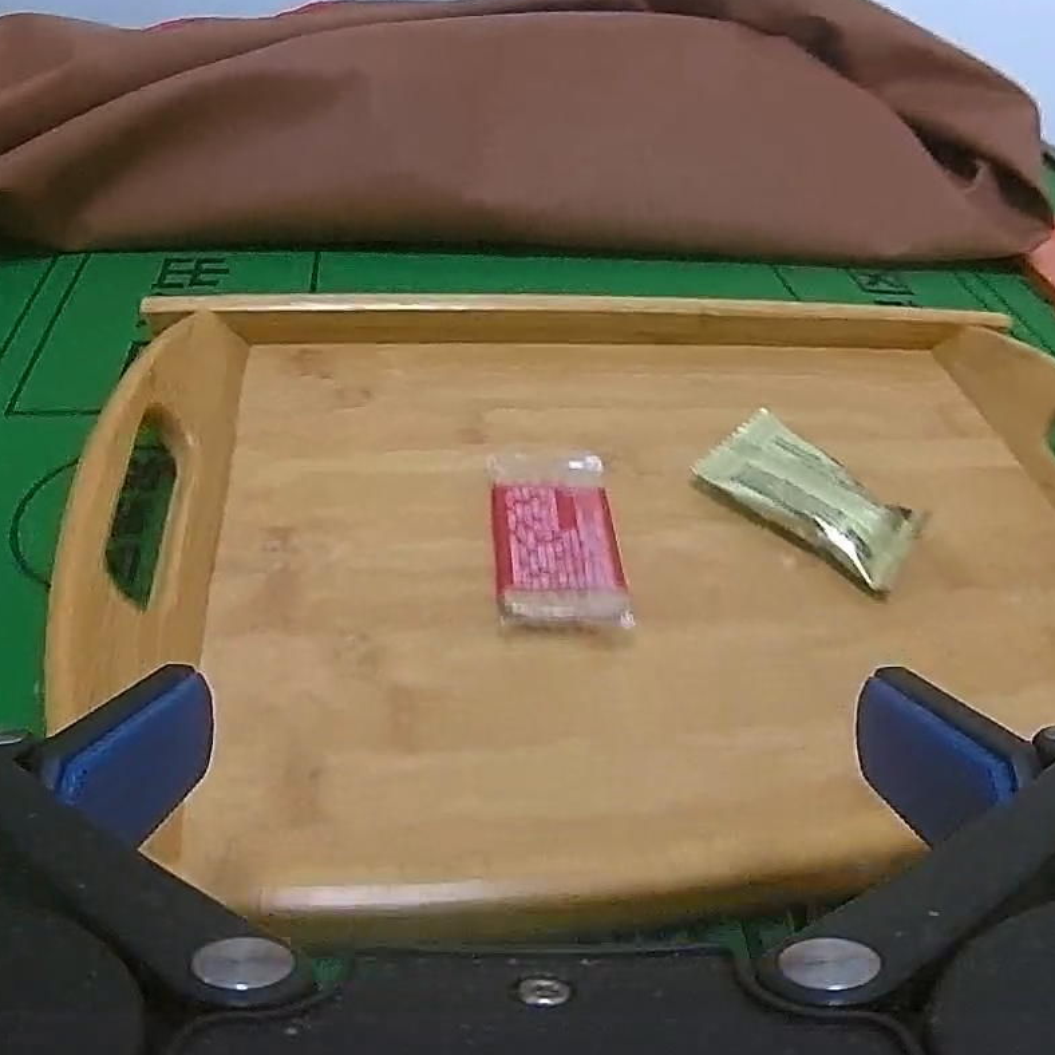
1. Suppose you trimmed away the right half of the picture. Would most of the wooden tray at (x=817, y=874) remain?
No.
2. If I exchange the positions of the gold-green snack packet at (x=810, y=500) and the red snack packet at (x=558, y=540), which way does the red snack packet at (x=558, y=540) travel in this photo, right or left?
Right.
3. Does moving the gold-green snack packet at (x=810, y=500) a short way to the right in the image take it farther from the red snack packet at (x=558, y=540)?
Yes.
